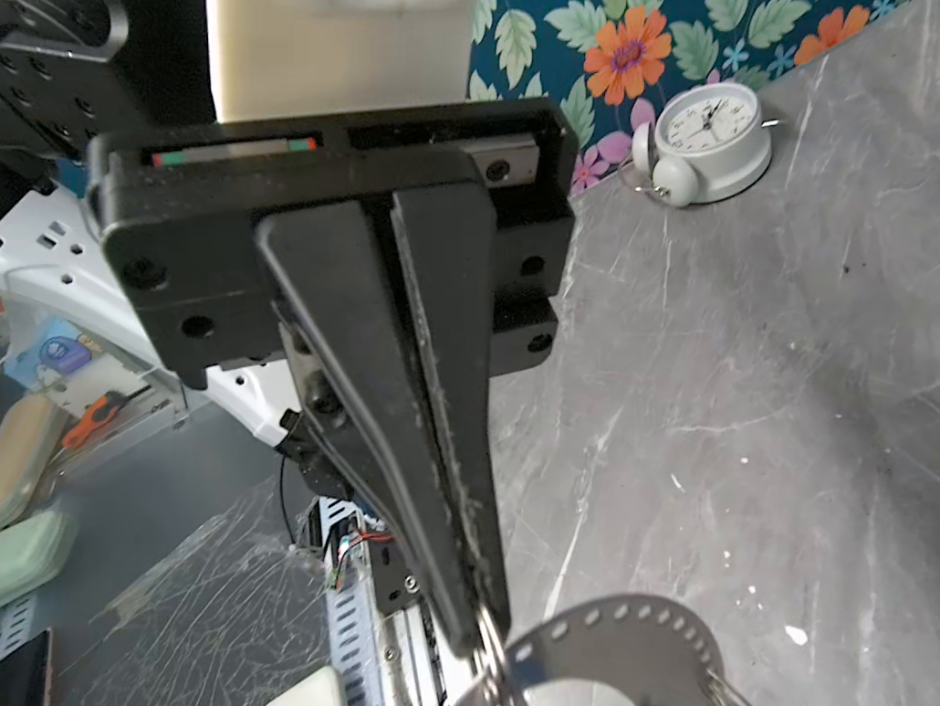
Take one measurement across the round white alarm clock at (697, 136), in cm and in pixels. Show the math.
Physical size ≈ 12.1 cm
Endpoints: (682, 92), (720, 199)
Size in the image = √((720 − 682)² + (199 − 92)²) = 114 px
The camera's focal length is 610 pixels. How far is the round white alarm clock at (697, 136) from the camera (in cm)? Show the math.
Depth = focal length × physical size / size in the image = 610 × 12.1 / 114 = 64.7 cm
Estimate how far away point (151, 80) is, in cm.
19.1
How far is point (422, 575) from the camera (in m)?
0.108
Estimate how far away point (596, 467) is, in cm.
49.9
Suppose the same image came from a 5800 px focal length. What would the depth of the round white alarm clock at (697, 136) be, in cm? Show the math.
Depth = focal length × physical size / size in the image = 5800 × 12.1 / 114 = 615.6 cm
